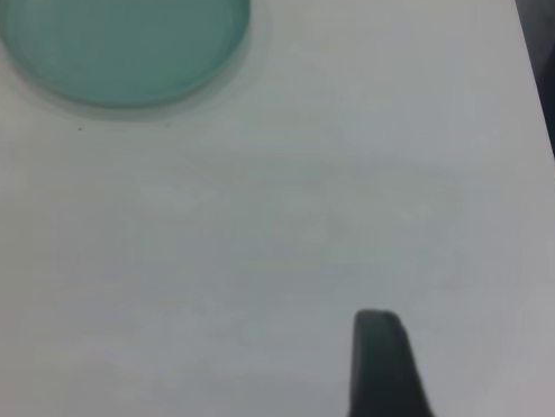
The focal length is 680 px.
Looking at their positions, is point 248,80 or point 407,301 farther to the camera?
point 248,80

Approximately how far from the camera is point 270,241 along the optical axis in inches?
18.66

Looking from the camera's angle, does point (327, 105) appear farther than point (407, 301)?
Yes

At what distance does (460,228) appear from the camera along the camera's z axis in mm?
494

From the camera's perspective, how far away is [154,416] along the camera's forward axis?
1.345ft

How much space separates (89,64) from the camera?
52.6 centimetres

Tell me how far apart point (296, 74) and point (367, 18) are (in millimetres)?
90

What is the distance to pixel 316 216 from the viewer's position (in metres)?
0.487

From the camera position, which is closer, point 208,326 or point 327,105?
point 208,326

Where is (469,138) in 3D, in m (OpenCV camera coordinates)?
(0.146, -0.054, 0.533)

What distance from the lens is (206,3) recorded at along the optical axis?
0.566 m

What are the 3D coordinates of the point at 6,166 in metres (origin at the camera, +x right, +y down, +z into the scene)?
(-0.193, -0.030, 0.480)

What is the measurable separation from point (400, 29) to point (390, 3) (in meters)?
0.030

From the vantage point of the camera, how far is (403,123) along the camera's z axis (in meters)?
0.535

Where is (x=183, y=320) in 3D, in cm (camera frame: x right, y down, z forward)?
(-6.0, 7.2, 44.0)

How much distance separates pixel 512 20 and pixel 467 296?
0.267 meters

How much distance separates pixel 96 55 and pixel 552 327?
15.13 inches

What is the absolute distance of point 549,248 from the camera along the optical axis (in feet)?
1.619

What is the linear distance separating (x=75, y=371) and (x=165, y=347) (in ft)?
0.183

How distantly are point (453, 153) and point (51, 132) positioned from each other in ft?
0.989

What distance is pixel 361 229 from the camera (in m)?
0.486
